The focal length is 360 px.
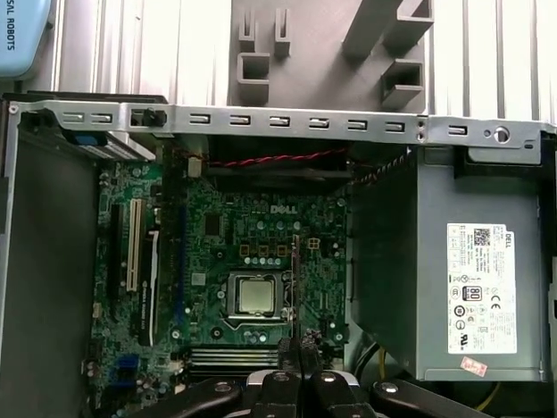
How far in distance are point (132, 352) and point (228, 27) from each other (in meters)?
0.344

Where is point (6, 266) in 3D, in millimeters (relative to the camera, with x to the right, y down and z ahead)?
(-150, 32, 191)

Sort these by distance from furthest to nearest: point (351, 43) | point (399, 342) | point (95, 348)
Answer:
point (351, 43) → point (95, 348) → point (399, 342)

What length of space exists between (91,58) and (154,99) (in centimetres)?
20.2

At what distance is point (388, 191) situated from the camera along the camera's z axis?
0.864 feet

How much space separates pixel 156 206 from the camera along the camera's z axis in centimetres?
33.8

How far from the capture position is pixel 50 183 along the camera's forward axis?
26.5cm

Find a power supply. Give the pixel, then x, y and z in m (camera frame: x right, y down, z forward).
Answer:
(455, 290), at (0.107, 0.049, 0.212)

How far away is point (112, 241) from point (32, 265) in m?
0.095

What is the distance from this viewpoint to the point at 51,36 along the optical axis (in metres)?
0.364

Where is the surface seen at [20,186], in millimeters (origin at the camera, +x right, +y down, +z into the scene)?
(-169, -15, 227)

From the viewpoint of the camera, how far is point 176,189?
31.2cm

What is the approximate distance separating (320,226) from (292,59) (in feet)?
0.583

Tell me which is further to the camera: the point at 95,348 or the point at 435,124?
the point at 95,348

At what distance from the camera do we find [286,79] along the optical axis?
37.1 cm

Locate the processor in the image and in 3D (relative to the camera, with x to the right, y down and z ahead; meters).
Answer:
(256, 294), at (-0.021, 0.082, 0.339)

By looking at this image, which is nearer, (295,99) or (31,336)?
(31,336)

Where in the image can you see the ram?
(295, 280)

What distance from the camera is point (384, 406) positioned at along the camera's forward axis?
0.348 feet

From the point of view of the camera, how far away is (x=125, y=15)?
372mm
